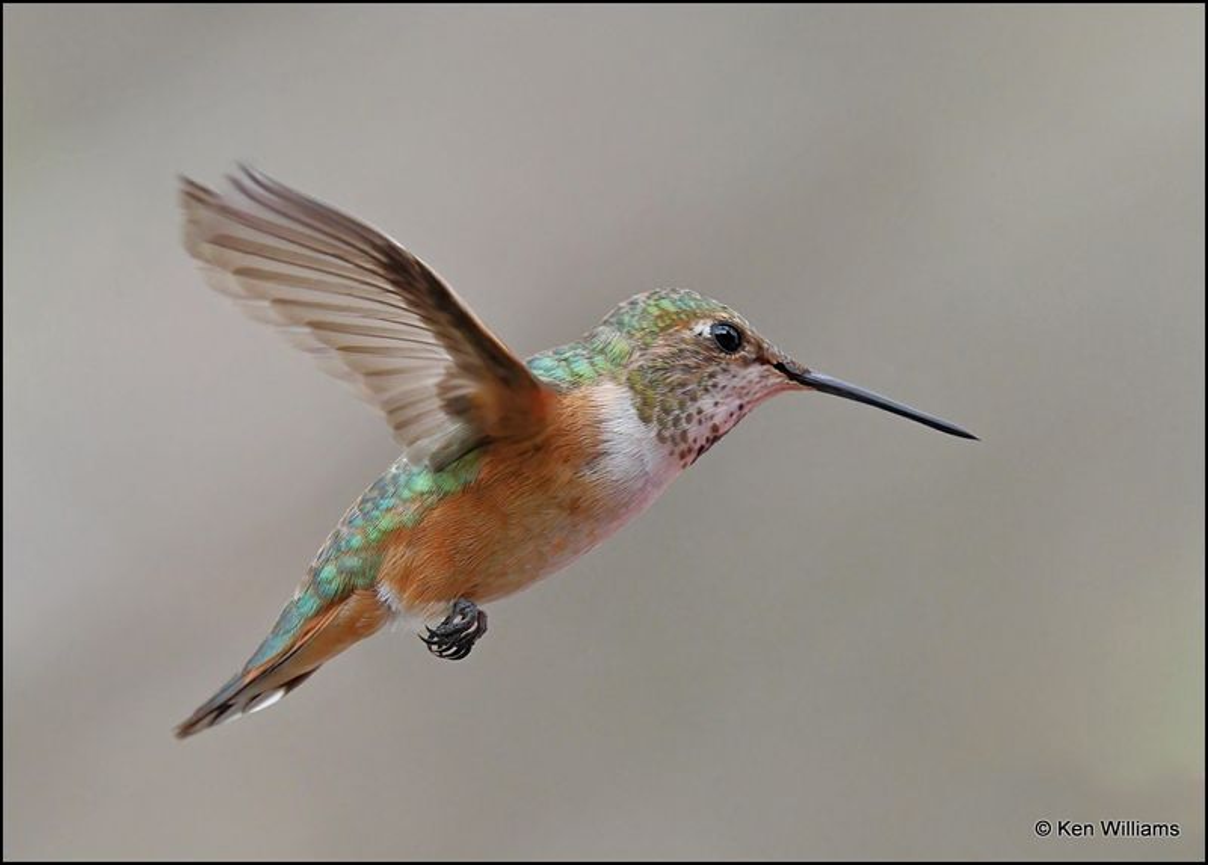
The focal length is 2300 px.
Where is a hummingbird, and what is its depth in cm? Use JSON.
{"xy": [467, 426], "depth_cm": 21.0}
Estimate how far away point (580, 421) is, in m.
0.21
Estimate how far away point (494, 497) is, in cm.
21.5
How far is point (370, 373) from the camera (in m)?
0.20
